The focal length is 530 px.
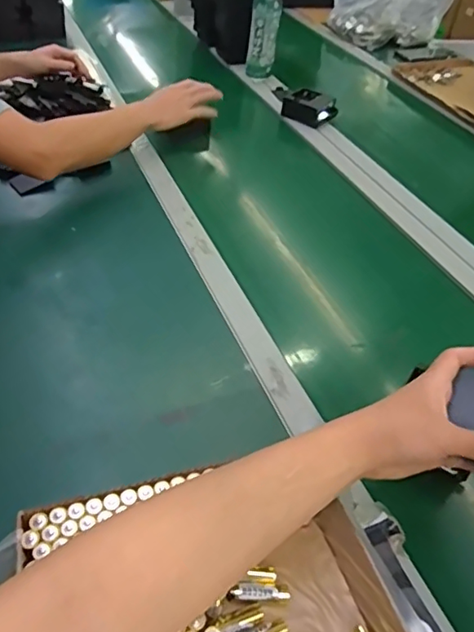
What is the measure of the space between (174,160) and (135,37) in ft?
2.895

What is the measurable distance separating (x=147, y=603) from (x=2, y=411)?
0.961 ft

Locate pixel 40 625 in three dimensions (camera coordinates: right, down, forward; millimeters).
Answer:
(-112, 175, 302)

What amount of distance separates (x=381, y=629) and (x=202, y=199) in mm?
832

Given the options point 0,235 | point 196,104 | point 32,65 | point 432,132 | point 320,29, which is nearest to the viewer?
point 0,235

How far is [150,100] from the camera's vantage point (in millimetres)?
894

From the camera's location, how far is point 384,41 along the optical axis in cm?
154.1

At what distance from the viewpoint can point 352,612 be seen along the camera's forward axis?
0.433 m

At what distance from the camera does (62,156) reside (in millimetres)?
751

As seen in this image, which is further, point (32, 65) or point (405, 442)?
point (32, 65)

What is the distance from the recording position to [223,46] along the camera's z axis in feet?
4.531

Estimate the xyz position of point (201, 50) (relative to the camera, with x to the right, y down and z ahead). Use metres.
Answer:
(-0.102, -0.766, 1.488)

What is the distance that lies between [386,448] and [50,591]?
26.0cm

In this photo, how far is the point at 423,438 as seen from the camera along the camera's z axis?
42.9 cm

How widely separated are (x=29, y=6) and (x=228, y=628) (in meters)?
1.406

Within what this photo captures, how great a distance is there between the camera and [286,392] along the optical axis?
599 millimetres

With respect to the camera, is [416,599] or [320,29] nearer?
[416,599]

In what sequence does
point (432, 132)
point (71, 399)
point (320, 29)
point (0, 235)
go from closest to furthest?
point (71, 399) → point (0, 235) → point (432, 132) → point (320, 29)

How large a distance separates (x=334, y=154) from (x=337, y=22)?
0.663 metres

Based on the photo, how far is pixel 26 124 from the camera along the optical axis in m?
0.711

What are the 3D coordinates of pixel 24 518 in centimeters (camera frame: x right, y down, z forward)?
(-16.6, 15.8, 41.2)

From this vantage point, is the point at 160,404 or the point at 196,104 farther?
the point at 196,104

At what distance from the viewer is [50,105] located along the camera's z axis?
0.985m
